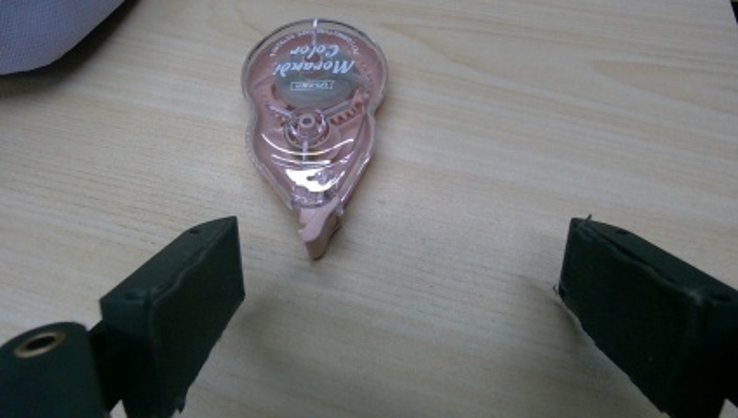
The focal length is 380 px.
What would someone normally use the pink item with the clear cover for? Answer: It is a correction tape, normally used to cover up writing mistakes on paper.
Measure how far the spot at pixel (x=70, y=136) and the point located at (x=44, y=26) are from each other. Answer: 0.041 m
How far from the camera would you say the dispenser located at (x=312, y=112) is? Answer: 0.121 m
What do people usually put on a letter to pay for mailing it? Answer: A postage stamp
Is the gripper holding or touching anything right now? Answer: No, its fingers are open and there is nothing between them.
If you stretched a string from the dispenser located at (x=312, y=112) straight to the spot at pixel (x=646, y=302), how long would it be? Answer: 0.099 m
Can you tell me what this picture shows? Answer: A pink correction tape with a clear cover lies on a light wood-grain surface, with two dark gripper fingers in the foreground and a bit of greyish fabric-like material in the top left corner.
